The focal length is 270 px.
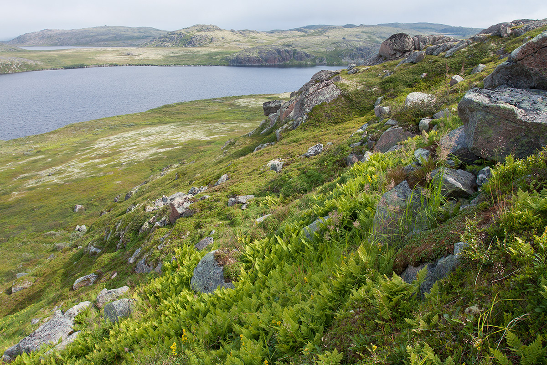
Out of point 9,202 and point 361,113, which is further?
point 9,202

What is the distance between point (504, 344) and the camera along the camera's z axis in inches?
124

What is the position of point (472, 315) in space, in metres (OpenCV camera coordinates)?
(2.53, 1.69, 3.43)

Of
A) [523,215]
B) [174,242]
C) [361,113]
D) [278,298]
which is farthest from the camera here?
[361,113]

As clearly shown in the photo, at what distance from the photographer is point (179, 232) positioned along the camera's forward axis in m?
16.8

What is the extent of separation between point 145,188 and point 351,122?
1251 inches

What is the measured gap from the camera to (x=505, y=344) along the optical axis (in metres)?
3.15

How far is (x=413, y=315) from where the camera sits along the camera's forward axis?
4.03 metres

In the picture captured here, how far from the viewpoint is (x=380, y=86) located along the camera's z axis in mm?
34312

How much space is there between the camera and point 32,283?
78.0 ft

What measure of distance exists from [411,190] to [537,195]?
8.40 ft

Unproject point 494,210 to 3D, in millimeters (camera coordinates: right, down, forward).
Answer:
(4087, 510, 4988)

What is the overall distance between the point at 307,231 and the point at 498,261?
17.7 ft

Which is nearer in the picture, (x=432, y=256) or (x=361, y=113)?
(x=432, y=256)

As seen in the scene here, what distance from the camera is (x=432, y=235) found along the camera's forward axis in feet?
17.6

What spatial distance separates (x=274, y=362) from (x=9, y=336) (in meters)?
18.0

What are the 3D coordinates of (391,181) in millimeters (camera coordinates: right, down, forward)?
(3357, -32, 7680)

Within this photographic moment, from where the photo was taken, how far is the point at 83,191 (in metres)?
55.2

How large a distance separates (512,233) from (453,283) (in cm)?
118

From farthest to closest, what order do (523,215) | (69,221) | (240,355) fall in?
(69,221)
(240,355)
(523,215)

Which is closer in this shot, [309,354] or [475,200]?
[309,354]

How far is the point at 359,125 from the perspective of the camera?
92.5 feet

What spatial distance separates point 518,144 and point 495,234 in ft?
12.1
